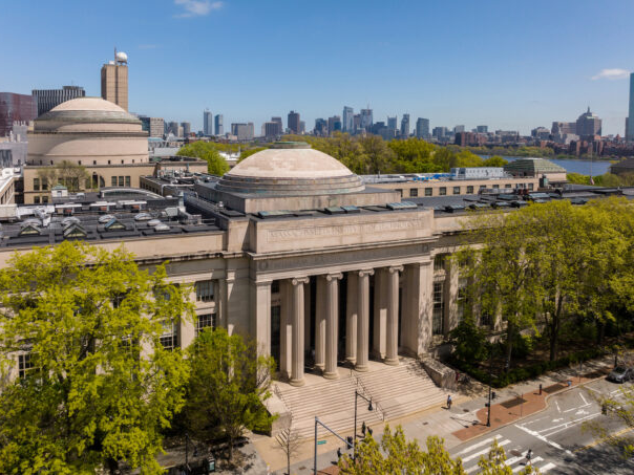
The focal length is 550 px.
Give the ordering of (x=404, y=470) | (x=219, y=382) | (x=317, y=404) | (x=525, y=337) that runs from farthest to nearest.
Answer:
(x=525, y=337), (x=317, y=404), (x=219, y=382), (x=404, y=470)

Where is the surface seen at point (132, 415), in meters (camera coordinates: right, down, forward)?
(-11.01, 10.66, 32.87)

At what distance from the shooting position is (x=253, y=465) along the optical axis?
42136 mm

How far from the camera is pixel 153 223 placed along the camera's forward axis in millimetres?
51207

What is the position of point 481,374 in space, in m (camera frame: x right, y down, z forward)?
(16.81, 14.09, 57.31)

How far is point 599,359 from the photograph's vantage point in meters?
64.2

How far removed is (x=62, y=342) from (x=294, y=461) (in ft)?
67.8

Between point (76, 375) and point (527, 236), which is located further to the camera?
point (527, 236)

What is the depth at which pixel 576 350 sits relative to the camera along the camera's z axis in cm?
6609

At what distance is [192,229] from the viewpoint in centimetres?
5087

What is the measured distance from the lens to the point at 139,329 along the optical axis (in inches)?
1278

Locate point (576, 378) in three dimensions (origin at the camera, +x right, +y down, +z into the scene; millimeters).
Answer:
(27285, 14785, 59061)

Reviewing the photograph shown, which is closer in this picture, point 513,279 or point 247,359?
point 247,359

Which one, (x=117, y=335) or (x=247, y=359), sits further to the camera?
(x=247, y=359)

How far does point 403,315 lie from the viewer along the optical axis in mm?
59706

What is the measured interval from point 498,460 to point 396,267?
3291cm

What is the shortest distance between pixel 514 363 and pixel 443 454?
41053 mm

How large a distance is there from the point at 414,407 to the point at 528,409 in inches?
421

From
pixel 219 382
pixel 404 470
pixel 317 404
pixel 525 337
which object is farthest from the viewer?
pixel 525 337

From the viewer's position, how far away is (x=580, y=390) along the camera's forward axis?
56.3m

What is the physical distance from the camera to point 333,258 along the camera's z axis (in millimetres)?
52090

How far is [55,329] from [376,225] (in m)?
31.6

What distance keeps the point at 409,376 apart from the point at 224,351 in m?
21.6
